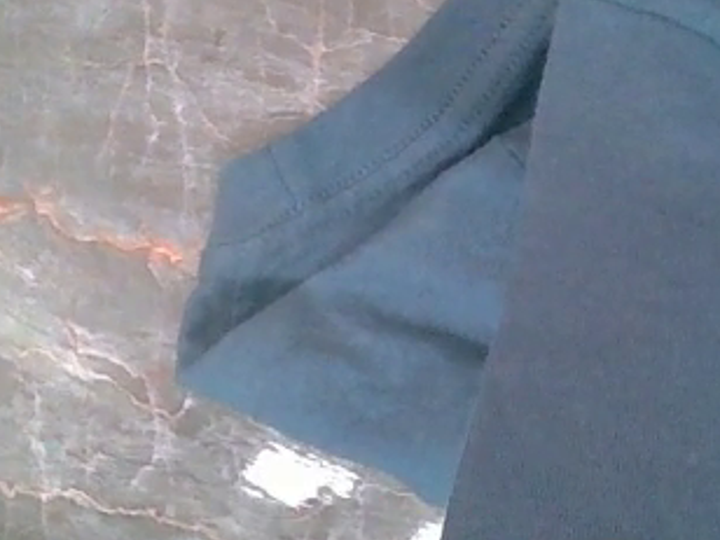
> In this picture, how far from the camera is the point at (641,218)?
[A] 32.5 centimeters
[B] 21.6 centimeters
B
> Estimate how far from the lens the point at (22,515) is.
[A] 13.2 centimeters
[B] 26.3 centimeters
B
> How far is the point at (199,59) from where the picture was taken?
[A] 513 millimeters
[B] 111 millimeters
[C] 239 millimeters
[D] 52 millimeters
C
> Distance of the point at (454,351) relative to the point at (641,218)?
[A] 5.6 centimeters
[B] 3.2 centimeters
A
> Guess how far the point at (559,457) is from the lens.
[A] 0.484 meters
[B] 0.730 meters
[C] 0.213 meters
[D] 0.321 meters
C
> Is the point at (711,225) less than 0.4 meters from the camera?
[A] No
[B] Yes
B
